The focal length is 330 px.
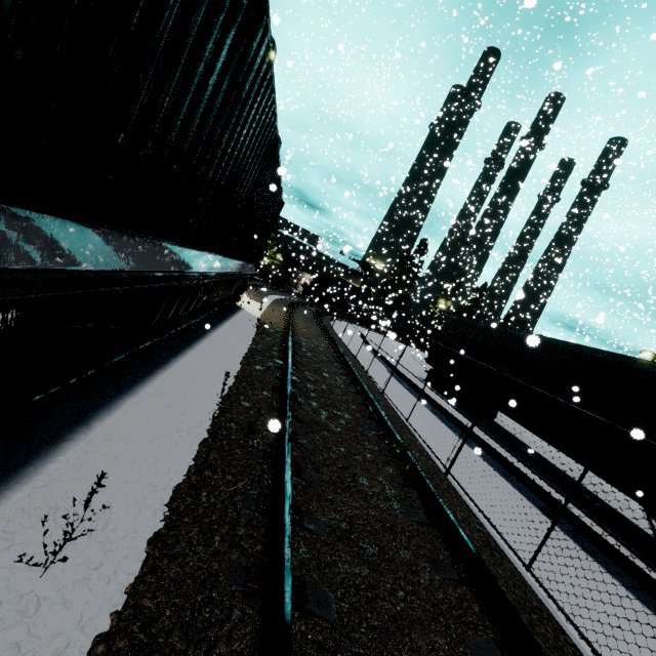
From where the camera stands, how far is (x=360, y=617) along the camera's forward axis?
231 centimetres

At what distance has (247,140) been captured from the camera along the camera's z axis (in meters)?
4.29

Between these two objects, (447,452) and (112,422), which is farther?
(447,452)

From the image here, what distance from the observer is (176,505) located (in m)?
2.57

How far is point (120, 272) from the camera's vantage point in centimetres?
219

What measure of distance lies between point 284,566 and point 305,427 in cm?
272

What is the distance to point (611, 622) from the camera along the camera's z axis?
459 cm

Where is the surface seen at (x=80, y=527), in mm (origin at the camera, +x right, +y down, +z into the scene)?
(-1517, 1222, 2010)

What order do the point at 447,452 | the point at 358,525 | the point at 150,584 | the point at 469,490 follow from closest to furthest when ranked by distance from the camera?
the point at 150,584 < the point at 358,525 < the point at 469,490 < the point at 447,452

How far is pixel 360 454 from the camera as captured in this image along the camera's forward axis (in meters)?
4.87

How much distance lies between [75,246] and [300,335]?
10.9m

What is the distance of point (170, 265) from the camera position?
10.2ft

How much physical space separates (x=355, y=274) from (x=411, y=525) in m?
55.9

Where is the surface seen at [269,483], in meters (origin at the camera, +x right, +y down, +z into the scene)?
(-0.58, 1.52, 3.22)

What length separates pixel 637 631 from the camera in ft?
15.3

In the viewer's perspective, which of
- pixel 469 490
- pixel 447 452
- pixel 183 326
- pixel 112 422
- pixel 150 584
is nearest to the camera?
pixel 150 584

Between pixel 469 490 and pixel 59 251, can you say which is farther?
pixel 469 490

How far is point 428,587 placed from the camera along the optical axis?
9.50 ft

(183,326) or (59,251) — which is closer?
(59,251)

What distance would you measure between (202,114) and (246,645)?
12.4ft

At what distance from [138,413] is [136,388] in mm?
442

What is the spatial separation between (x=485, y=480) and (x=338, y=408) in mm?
4423

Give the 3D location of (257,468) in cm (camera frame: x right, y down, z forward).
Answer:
(-72, 144, 335)
